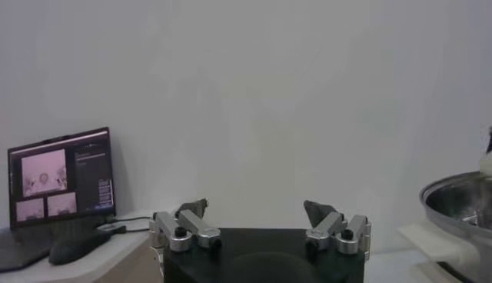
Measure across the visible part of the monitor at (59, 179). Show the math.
Real size ≈ 22.9 cm
Edges: (54, 138), (65, 219)
Size in pixels = sqrt((65 - 54)^2 + (219 - 138)^2) = 82 px
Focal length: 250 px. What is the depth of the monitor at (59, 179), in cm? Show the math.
Depth = focal length * real size / size in pixels = 250 * 22.9 / 82 = 69.8 cm
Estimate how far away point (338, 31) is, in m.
0.626
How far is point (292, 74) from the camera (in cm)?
64.5
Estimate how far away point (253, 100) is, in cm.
66.0
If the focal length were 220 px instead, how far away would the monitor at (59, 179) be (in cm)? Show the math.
Depth = focal length * real size / size in pixels = 220 * 22.9 / 82 = 61.4 cm
